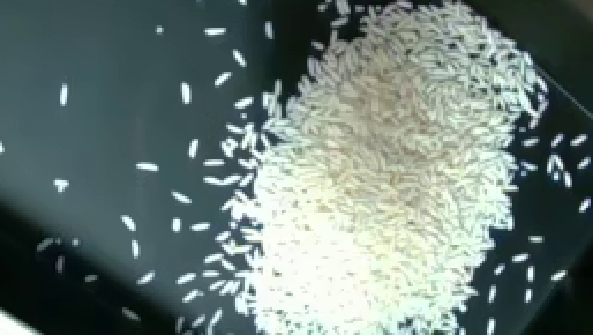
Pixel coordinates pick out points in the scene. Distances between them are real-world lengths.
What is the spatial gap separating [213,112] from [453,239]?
4.04 inches

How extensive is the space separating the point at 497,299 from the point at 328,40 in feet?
0.39

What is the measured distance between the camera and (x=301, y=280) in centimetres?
28.0

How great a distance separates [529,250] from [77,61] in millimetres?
183

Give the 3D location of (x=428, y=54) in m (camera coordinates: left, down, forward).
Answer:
(-0.050, -0.042, 0.282)

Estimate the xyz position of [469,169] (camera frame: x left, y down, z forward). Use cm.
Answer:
(-6.7, 0.1, 28.6)

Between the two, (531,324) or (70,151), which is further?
(531,324)

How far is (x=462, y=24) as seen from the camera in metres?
0.28

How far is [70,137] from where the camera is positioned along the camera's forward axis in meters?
0.27

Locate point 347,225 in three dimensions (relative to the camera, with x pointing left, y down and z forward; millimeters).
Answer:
(-20, 22, 281)

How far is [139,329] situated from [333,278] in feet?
0.24

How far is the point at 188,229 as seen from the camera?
0.27 metres

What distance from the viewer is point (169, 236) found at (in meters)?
0.27

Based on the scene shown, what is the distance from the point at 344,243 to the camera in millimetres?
281

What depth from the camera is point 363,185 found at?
0.921 ft

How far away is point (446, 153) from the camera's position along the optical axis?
284 mm

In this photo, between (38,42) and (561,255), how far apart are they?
0.691 feet

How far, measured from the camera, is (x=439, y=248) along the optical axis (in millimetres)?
286

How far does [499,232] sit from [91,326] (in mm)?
156

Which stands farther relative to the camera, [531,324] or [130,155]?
[531,324]
